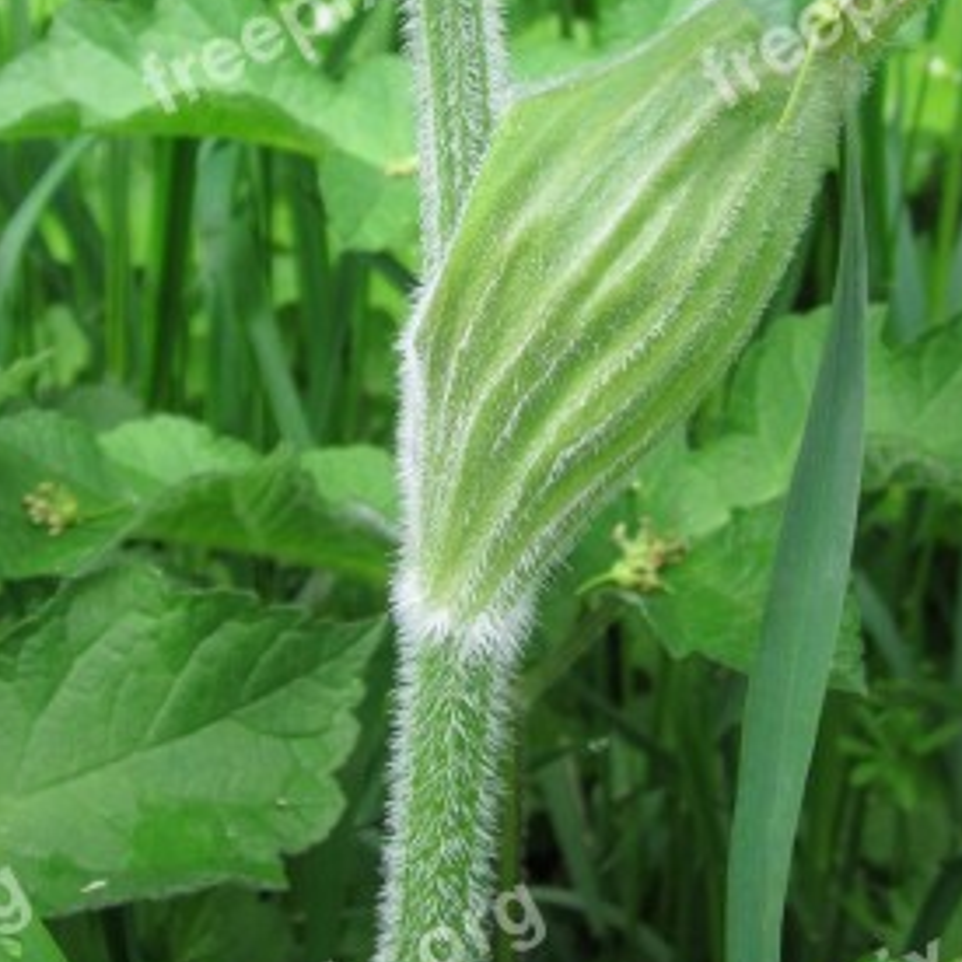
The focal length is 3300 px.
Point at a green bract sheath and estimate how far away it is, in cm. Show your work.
Pixel: (599, 302)
Endpoints: (411, 617), (753, 29)
Apparent size = sqrt((753 - 411)**2 + (617 - 29)**2) = 680 px
Physical size ~ 8.1 cm
Depth = focal length * physical size / apparent size = 3300 * 8.1 / 680 = 39.3 cm
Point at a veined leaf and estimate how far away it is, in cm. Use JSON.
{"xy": [131, 739], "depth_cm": 44.5}
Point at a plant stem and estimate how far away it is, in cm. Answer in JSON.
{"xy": [435, 652], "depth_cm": 41.4}
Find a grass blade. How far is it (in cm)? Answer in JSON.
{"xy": [799, 638], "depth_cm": 40.3}
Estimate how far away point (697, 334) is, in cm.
39.3
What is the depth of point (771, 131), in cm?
38.9
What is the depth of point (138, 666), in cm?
44.7
